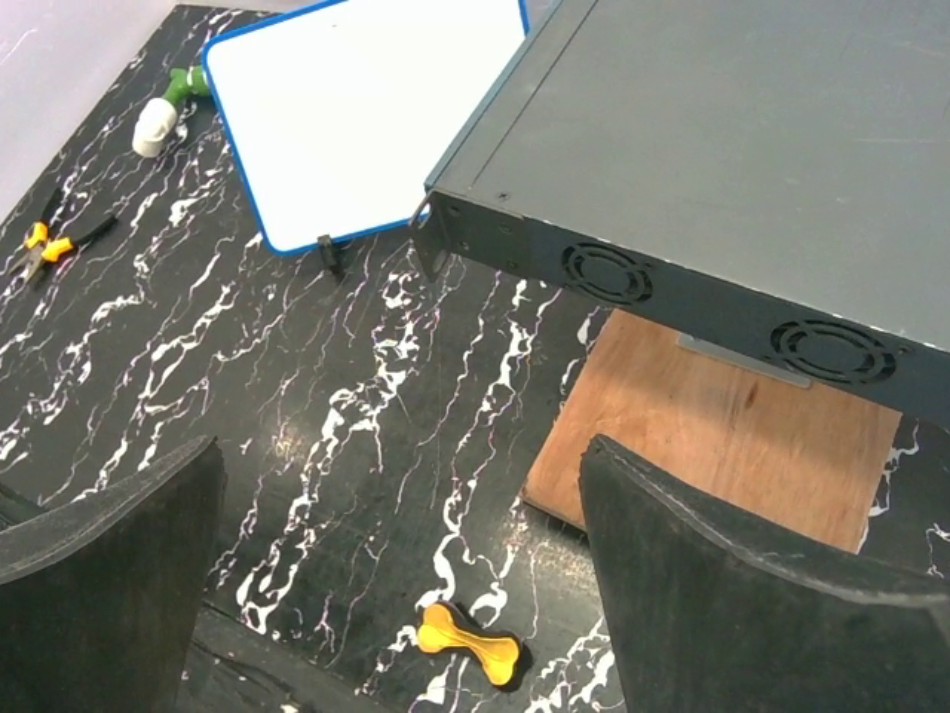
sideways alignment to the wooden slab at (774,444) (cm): right by 27.9
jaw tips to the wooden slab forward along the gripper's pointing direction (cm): 17.1
